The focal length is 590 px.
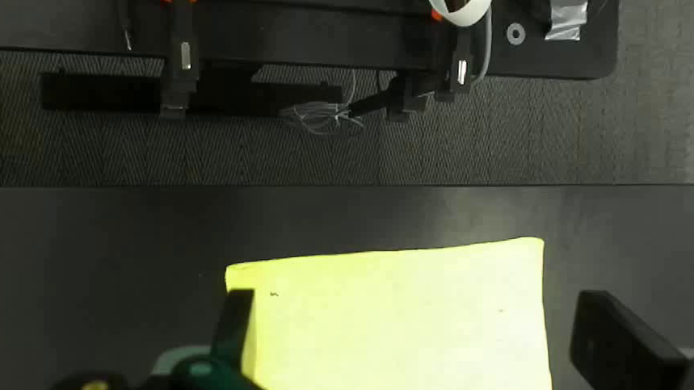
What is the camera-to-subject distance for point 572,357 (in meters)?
0.164

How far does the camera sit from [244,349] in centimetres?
12.8

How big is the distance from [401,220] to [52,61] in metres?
0.898

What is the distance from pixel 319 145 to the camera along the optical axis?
4.407ft

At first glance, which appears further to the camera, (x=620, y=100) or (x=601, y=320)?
(x=620, y=100)

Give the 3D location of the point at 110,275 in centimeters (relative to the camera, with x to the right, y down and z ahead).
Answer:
(-22.1, 7.5, 53.5)

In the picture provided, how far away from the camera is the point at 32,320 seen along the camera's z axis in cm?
51.4

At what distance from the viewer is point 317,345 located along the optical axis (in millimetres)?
604

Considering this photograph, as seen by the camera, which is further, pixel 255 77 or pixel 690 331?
pixel 255 77

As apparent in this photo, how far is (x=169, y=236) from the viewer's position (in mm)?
553

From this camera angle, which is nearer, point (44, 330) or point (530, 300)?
point (44, 330)

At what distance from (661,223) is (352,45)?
0.440m

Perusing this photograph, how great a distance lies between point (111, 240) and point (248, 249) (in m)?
0.130

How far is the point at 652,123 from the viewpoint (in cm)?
162.3

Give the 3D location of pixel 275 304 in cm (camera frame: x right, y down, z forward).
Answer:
(-7.3, 11.0, 58.8)

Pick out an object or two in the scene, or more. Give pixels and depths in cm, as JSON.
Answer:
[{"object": "towel", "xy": [408, 338], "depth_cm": 63.8}]

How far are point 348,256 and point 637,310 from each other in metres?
0.373

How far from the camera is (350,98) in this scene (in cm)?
134.4
